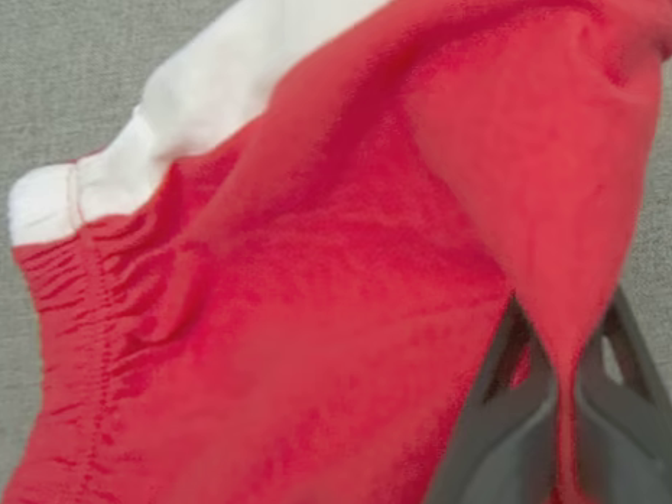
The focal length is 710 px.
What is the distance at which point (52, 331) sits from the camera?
6.61 inches

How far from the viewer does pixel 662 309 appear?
6.61 inches

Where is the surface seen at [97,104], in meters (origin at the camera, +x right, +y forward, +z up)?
(-0.070, 0.242, 0.045)

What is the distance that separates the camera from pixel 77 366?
0.166 meters

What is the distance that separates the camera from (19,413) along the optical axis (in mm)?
215

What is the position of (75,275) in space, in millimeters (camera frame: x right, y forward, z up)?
(-52, 168, -5)

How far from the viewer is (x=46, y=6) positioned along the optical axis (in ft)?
0.870

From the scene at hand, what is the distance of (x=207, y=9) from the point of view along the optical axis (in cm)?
24.4

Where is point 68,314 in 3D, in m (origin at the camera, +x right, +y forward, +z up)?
(-0.053, 0.167, -0.013)

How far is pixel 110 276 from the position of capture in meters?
0.166

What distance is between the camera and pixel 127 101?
239 mm

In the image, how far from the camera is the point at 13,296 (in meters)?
0.228
